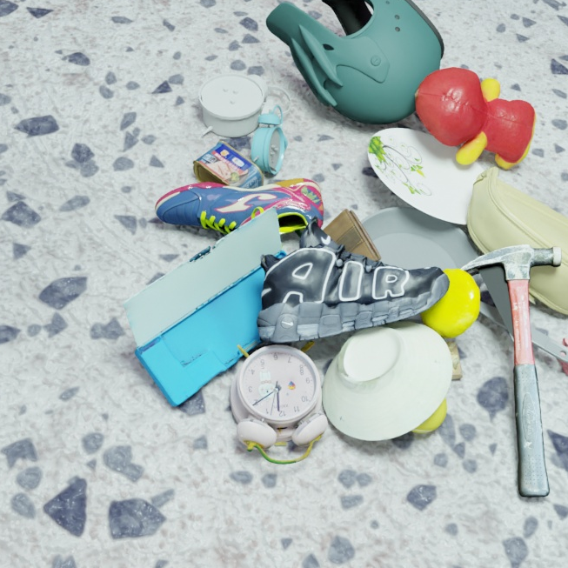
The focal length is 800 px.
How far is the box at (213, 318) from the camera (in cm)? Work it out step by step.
Edges: (135, 352), (281, 246)
True span ≈ 23.6 cm
Span in pixels = √((281 - 135)² + (352 - 246)²) = 180 px
Distance from the camera = focal length · true span / span in pixels = 800 · 23.6 / 180 = 104.9 cm
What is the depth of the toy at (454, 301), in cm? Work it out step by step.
Edges: (470, 274), (439, 334)
True span ≈ 8.9 cm
Span in pixels = √((470 - 439)² + (334 - 274)²) = 68 px
Distance from the camera = focal length · true span / span in pixels = 800 · 8.9 / 68 = 104.7 cm
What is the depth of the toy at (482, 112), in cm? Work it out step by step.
Edges: (416, 114), (535, 114)
True span ≈ 19.0 cm
Span in pixels = 535 - 416 = 119 px
Distance from the camera = focal length · true span / span in pixels = 800 · 19.0 / 119 = 127.7 cm
